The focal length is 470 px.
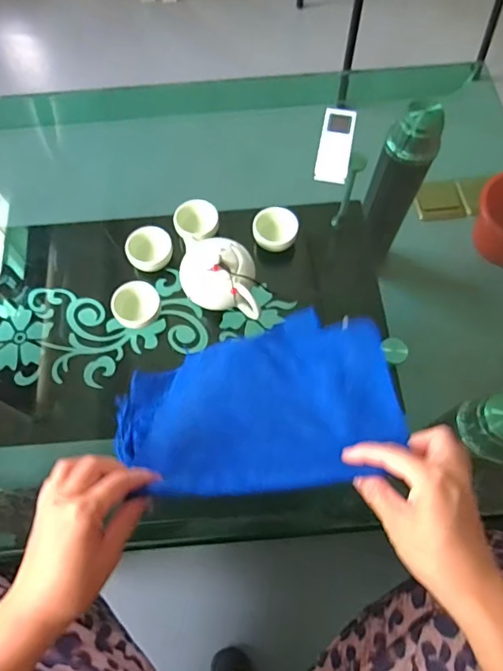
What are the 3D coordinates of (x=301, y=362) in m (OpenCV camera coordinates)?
(0.051, 0.028, 0.489)

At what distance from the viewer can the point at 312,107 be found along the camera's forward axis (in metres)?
0.77

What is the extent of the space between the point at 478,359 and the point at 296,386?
0.81m

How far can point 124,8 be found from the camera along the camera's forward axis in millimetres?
1493

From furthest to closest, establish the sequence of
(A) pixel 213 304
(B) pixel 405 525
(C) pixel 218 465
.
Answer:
(A) pixel 213 304 → (C) pixel 218 465 → (B) pixel 405 525

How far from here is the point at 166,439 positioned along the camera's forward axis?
459 millimetres

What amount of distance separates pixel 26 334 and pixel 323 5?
1.32 metres

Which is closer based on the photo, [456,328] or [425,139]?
[425,139]

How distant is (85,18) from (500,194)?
1.37 metres

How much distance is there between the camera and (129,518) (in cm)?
37.5

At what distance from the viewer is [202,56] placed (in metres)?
1.59

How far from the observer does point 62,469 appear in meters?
0.38

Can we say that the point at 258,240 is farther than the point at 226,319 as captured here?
No

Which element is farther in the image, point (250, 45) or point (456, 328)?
point (250, 45)

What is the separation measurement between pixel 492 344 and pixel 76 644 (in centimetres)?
101.5

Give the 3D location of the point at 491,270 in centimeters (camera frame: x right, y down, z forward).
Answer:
(55.0, -14.8, 109.5)

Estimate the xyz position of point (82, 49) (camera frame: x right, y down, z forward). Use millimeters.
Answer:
(-548, -927, 1528)

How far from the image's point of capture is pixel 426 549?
1.075 feet

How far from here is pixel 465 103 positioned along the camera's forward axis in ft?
4.25

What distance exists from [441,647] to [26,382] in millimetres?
637

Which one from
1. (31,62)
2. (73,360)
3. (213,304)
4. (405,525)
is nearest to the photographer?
(405,525)

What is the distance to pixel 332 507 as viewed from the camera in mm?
658

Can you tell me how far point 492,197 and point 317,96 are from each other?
49.7 cm
